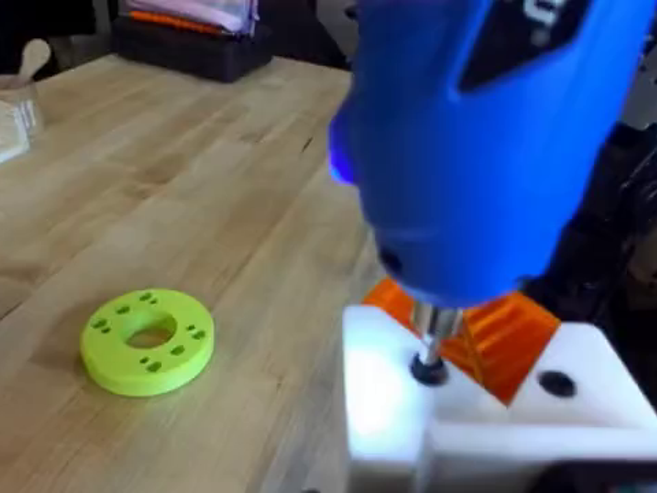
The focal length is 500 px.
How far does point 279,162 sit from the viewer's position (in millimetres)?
613

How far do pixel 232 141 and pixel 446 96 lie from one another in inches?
22.70

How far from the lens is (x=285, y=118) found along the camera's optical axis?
28.62 inches

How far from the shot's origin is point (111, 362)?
31.8cm

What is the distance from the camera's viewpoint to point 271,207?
0.529m

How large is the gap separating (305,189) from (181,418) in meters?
0.315

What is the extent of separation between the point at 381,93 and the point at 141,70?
0.821m

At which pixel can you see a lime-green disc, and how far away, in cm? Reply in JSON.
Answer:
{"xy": [149, 337], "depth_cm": 35.7}

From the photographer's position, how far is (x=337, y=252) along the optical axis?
18.79 inches

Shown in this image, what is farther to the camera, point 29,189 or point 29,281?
point 29,189

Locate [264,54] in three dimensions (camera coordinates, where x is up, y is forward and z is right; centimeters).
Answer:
(34.4, 89.3, -11.4)

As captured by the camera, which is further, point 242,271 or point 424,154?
point 242,271

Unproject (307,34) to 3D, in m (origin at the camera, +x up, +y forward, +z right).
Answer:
(0.771, 1.826, -0.078)

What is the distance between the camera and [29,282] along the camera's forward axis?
0.395 metres

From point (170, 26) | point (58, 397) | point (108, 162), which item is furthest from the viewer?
point (170, 26)

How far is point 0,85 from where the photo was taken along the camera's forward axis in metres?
0.570

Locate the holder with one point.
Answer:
(382, 399)

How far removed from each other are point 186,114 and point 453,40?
2.176 feet

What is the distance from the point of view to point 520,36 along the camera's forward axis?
0.091 m
